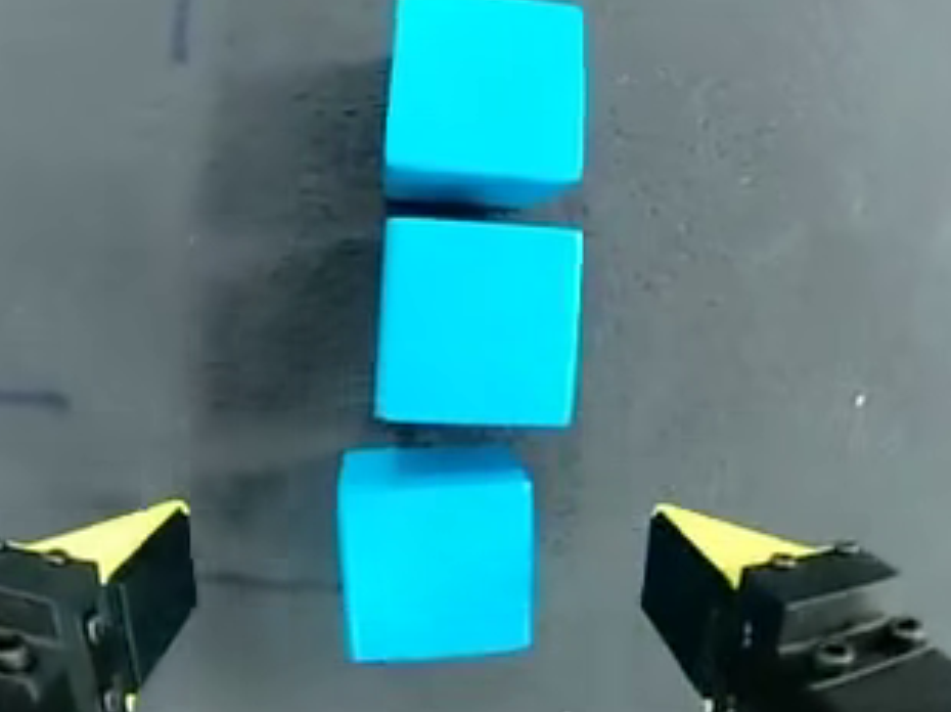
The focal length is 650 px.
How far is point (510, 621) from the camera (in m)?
0.092
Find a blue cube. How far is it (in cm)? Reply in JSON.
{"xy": [486, 96], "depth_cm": 9.4}
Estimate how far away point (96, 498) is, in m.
0.116
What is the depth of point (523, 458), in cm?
12.2
